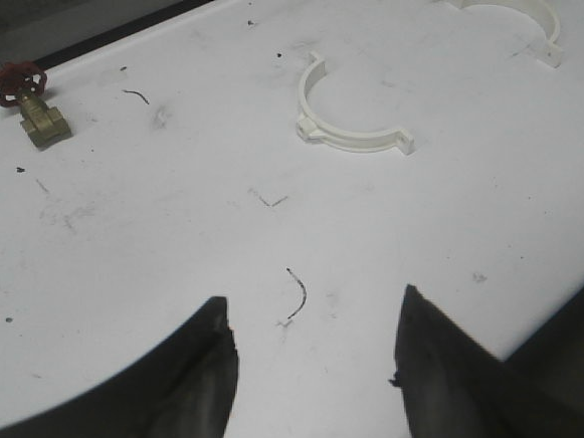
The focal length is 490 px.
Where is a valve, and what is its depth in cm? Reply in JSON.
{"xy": [21, 80], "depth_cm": 45.4}
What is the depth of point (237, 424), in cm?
32.5
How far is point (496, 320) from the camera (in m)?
0.37
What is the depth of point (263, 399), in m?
0.33
